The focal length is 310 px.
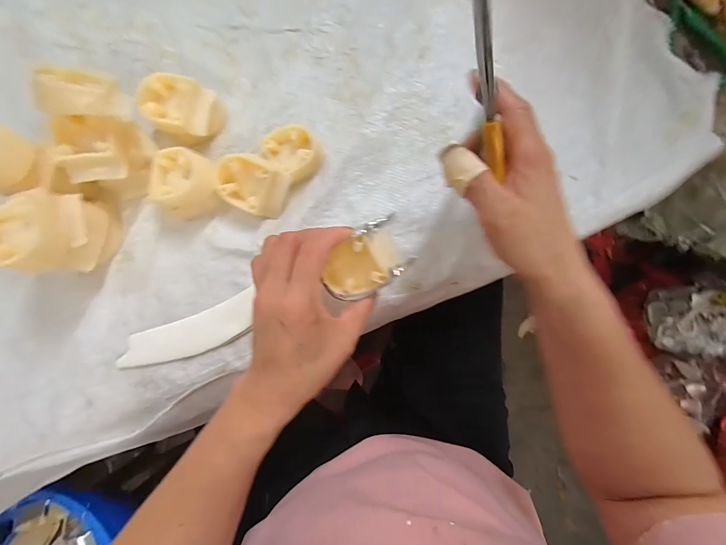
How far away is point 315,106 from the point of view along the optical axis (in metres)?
0.319

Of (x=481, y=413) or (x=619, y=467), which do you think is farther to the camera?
(x=481, y=413)

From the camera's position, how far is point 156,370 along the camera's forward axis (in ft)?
0.936

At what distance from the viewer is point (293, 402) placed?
0.207 metres

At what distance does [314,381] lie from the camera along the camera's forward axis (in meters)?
0.212

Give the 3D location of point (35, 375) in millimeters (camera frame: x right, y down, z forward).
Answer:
(-296, 93, 285)

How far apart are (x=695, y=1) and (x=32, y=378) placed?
0.714 meters

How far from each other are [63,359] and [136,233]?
130 mm

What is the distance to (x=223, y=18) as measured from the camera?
0.339 m

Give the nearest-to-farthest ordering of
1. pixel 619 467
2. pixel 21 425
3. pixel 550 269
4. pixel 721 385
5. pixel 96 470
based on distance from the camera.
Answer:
pixel 550 269
pixel 619 467
pixel 21 425
pixel 96 470
pixel 721 385

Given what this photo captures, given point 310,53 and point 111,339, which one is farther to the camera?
point 310,53

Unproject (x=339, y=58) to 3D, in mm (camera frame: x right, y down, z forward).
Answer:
(-24, -222, 326)

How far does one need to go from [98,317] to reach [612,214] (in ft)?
1.574

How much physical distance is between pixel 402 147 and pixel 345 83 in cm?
9.3

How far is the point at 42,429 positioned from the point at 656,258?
48.86 inches

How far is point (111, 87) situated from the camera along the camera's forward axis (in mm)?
252

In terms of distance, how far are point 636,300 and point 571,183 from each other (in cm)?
89.6

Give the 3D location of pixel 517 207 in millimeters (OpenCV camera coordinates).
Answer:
(88, -37, 177)

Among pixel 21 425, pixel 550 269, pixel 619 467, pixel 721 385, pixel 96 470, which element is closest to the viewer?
pixel 550 269

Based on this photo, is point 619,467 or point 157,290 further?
point 157,290

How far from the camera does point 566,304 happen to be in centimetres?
19.2

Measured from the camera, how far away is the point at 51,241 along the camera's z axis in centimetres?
23.6

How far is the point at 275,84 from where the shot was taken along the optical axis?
0.324m
